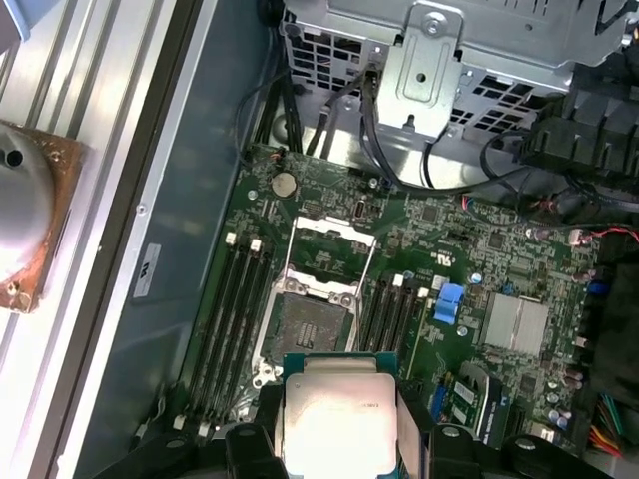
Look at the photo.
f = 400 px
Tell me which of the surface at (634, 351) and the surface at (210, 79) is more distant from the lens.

The surface at (634, 351).

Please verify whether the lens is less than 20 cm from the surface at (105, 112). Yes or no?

No.

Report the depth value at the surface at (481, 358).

31.7 cm.

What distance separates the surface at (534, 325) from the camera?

31.0 cm.

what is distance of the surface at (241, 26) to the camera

24.5 cm.

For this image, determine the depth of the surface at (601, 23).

21.6 cm.

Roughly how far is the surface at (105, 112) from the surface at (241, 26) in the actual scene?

18.5 cm.

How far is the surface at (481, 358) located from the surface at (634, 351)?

9.9 cm.

